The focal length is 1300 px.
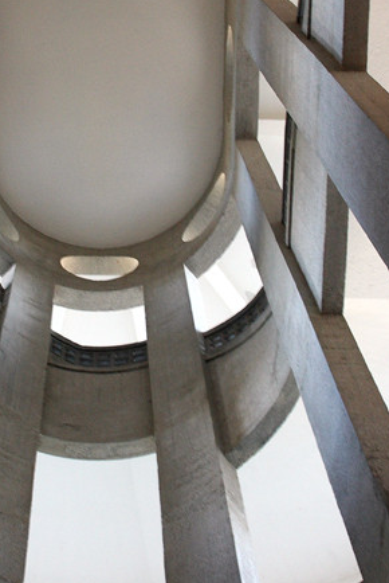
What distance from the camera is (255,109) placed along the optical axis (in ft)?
41.3

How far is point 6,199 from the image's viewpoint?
14794 millimetres

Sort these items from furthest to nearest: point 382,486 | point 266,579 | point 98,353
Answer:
1. point 266,579
2. point 98,353
3. point 382,486

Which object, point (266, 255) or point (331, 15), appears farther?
point (266, 255)

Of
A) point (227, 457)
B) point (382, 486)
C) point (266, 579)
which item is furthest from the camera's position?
point (266, 579)

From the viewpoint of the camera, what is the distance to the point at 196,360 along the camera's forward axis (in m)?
11.5

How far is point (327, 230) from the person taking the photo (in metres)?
8.00

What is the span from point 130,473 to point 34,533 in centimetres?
158

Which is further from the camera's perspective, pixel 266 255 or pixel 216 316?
pixel 216 316

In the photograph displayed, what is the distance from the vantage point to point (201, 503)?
9.22 m

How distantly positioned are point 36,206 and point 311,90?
7.47 m

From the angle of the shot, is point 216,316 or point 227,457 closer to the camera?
point 227,457

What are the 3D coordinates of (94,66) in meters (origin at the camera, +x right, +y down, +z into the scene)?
(-1.10, -2.47, 14.30)

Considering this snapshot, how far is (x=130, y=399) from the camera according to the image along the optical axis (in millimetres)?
11737

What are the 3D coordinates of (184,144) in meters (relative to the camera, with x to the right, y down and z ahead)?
(-0.12, -1.65, 14.64)

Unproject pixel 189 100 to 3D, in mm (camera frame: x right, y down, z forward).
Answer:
(-55, -2119, 14480)

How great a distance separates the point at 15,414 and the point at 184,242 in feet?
15.4

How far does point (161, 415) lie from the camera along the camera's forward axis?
36.2 feet

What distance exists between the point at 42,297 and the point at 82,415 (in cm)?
240

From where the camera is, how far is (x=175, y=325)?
41.1ft

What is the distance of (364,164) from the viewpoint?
6314mm

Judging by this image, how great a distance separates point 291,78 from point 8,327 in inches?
170

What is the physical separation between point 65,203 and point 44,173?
0.44 meters
